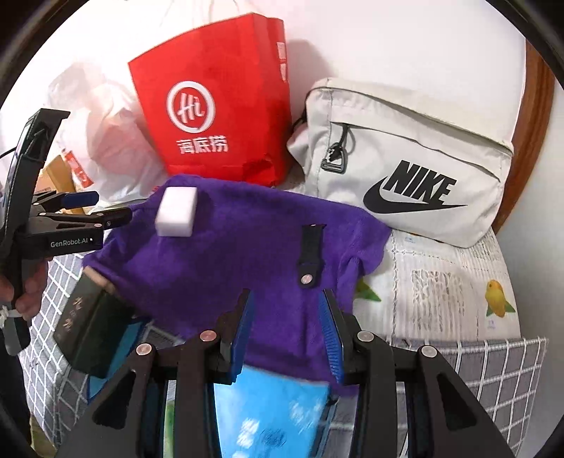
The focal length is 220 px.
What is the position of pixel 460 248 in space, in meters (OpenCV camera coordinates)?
(0.266, 0.014, 0.253)

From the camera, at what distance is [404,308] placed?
0.208 metres

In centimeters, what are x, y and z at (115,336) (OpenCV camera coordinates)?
(-20.9, 11.9, 18.2)

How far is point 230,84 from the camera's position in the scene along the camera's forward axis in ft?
0.702

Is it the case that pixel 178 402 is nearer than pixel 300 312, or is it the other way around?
pixel 178 402

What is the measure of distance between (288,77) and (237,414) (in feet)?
1.429

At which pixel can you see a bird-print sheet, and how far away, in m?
(458, 282), 0.216 m

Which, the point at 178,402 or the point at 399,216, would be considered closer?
the point at 178,402

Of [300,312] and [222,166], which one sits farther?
[222,166]

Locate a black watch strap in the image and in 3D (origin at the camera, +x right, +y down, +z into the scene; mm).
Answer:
(312, 254), at (31, 17, 258)

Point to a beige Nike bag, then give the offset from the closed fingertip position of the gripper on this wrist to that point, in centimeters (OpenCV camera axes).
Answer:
(405,169), offset (13.8, -11.9, 9.0)

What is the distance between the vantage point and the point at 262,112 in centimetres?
24.1

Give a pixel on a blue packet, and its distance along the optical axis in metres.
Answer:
[271,415], 0.108 metres

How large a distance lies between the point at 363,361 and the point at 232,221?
0.874 ft

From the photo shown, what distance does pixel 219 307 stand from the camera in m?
0.219

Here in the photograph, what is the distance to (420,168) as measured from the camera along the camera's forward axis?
212 millimetres

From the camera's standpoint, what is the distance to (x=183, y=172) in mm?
351

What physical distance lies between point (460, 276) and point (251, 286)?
0.275 metres

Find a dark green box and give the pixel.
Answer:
[88,327]

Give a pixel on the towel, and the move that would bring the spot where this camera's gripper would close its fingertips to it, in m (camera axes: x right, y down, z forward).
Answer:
(229, 260), offset (-0.071, -0.010, 0.131)

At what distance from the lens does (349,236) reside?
24.7 centimetres

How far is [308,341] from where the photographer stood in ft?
0.620

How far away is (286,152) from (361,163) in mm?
142
